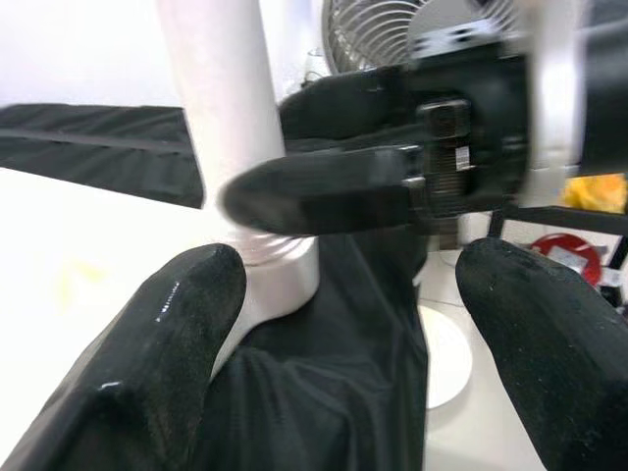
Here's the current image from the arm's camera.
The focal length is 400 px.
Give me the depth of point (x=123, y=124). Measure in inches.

That's 16.2 inches.

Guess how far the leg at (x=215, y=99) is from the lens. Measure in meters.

Close to 0.134 meters.

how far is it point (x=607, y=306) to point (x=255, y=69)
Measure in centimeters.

My estimate is 11.9 centimeters.

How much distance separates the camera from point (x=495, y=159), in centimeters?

The camera is 10.7 centimeters from point (x=495, y=159).

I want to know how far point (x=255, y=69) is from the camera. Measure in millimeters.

About 134 millimeters from the camera.

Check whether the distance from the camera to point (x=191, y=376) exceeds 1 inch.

yes

